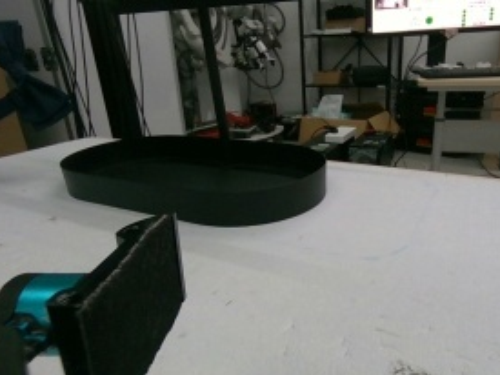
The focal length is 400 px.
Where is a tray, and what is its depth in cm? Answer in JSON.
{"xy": [190, 192], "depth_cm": 31.7}
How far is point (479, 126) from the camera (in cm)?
175.5
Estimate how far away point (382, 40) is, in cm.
306.2
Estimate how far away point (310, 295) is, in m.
0.23
